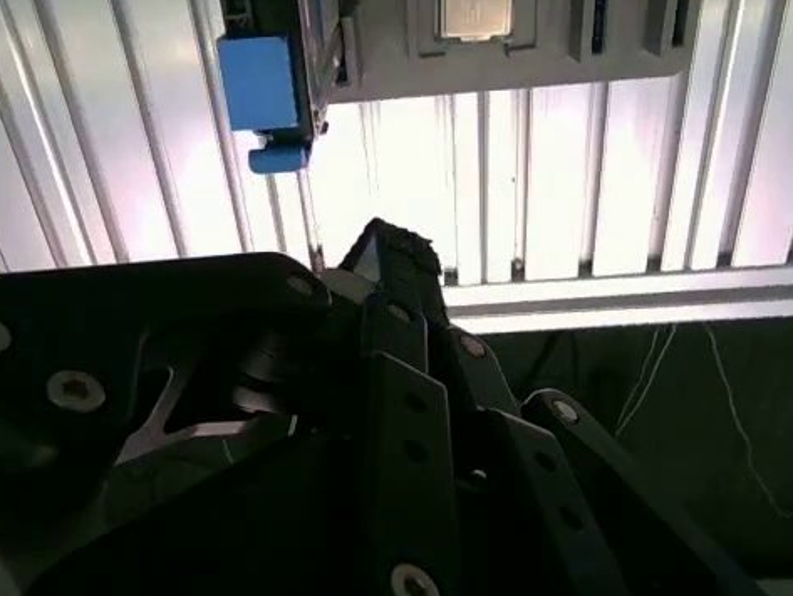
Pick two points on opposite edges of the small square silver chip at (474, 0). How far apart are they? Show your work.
Physical size ~ 3.2 cm
Opposite edges: (441, 0), (512, 0)
Size in pixels = 512 - 441 = 71 px
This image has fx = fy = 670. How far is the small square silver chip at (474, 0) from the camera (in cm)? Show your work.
Distance = focal length * physical size / size in pixels = 670 * 3.2 / 71 = 30.2 cm
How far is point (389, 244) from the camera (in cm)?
15.5
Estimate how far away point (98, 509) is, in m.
0.073
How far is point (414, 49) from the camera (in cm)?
31.9
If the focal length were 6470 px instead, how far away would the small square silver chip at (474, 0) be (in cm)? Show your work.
Distance = focal length * physical size / size in pixels = 6470 * 3.2 / 71 = 291.6 cm
